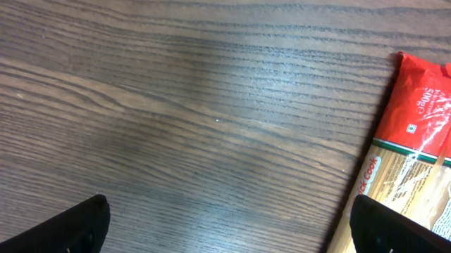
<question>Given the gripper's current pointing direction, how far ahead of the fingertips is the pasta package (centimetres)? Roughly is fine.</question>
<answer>6 centimeters</answer>
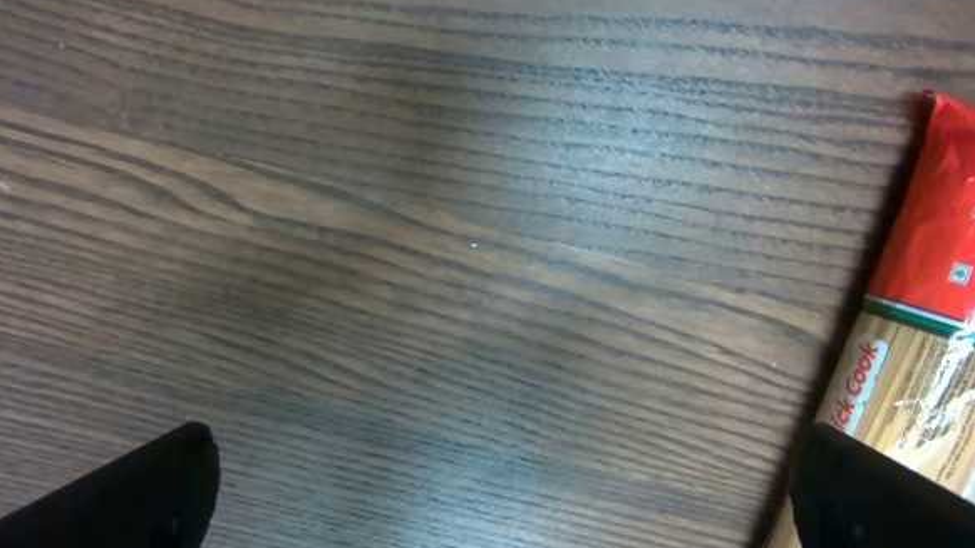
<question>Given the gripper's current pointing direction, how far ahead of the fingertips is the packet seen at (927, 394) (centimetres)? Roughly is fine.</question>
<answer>6 centimeters</answer>
